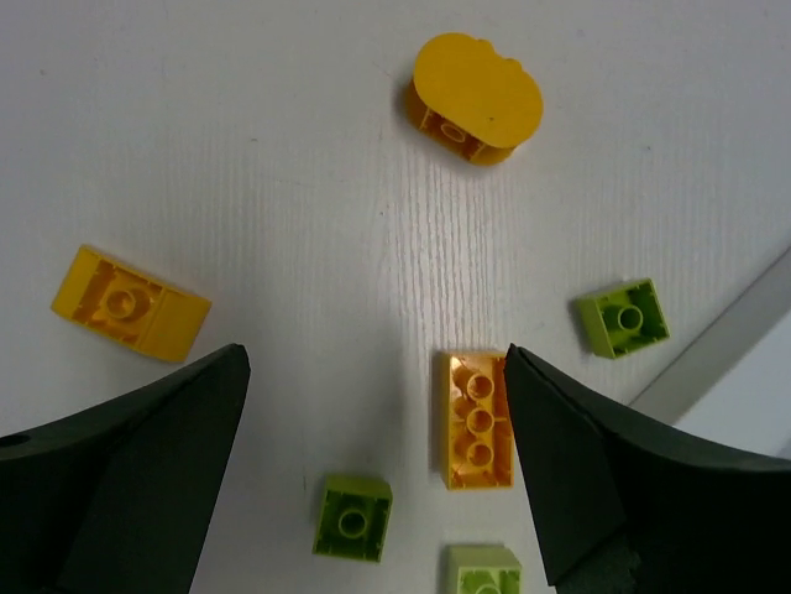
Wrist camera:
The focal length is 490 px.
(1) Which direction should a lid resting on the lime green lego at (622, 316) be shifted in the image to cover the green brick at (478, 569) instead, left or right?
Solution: left
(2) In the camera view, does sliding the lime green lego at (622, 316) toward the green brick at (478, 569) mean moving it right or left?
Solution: left
